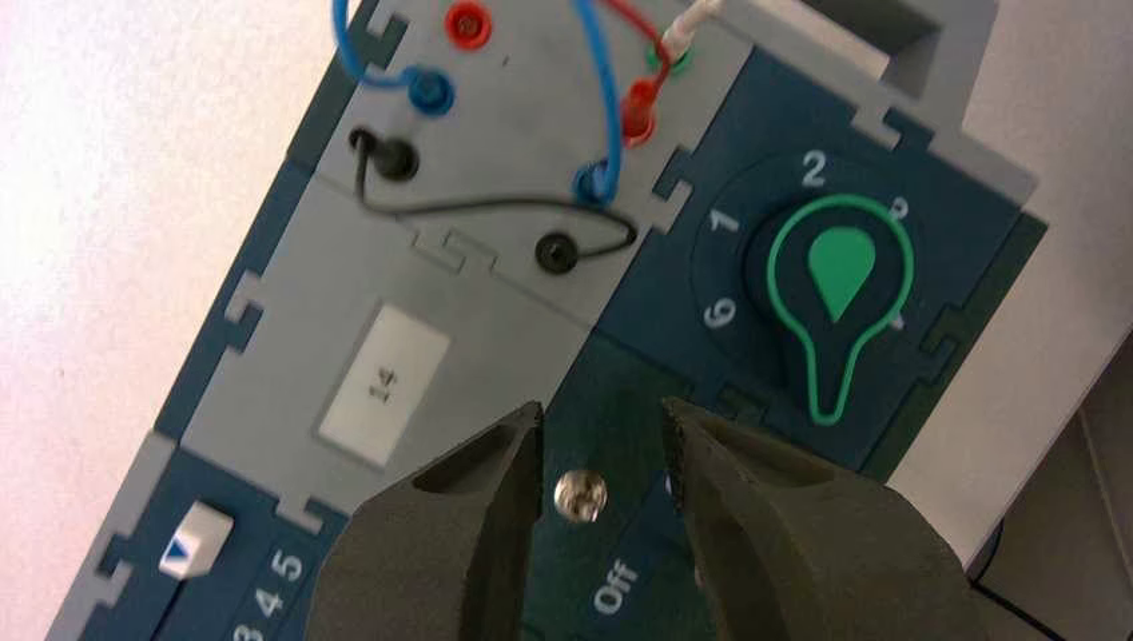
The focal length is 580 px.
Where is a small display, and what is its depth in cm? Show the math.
Pixel: (386, 387)
Edges: (350, 451), (417, 321)
Span in pixels = sqrt((417 - 350)**2 + (451 - 321)**2) = 146 px
Real span ~ 4.9 cm
Distance = focal length * real span / span in pixels = 580 * 4.9 / 146 = 19.5 cm
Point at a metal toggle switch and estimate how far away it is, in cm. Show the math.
Pixel: (581, 496)
Edges: (553, 496), (608, 496)
Span in pixels = 608 - 553 = 55 px
Real span ~ 1.8 cm
Distance = focal length * real span / span in pixels = 580 * 1.8 / 55 = 19.0 cm
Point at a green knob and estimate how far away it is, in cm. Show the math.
Pixel: (841, 274)
Edges: (767, 267), (881, 331)
Span in pixels = sqrt((881 - 767)**2 + (331 - 267)**2) = 131 px
Real span ~ 3.8 cm
Distance = focal length * real span / span in pixels = 580 * 3.8 / 131 = 16.8 cm
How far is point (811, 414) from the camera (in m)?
0.166
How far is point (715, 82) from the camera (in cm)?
17.6
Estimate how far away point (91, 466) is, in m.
0.278
